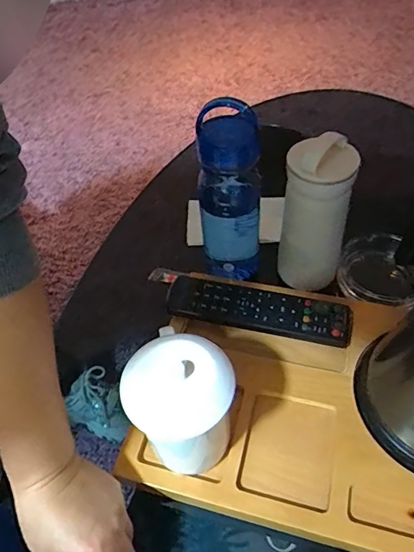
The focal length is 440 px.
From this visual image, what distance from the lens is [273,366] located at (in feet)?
1.451

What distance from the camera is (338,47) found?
2.047m

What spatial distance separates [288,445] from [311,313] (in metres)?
0.134

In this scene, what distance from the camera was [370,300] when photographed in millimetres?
496

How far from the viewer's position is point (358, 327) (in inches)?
20.27

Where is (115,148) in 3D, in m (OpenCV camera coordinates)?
(-0.316, -0.441, 1.526)

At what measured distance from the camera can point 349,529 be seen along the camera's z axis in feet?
1.131

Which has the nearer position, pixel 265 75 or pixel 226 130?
pixel 226 130

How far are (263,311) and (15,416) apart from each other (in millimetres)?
258

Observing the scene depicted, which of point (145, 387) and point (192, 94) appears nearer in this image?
point (145, 387)

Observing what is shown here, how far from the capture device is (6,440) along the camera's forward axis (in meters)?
0.305

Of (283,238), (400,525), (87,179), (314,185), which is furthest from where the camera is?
(87,179)

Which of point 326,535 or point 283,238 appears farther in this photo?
point 283,238

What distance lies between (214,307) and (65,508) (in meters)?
0.229

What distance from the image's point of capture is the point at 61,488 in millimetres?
316

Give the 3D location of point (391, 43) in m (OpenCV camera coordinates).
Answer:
(0.970, -1.217, 2.316)

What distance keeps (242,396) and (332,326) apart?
118 millimetres

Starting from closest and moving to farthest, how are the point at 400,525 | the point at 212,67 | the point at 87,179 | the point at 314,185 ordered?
the point at 400,525 < the point at 314,185 < the point at 87,179 < the point at 212,67

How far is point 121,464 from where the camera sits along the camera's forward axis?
386mm

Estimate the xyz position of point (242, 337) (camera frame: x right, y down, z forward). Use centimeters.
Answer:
(3.8, 6.6, 47.2)

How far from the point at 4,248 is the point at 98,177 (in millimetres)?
1214

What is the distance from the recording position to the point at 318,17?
7.470 feet

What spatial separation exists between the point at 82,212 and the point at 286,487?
3.632 ft
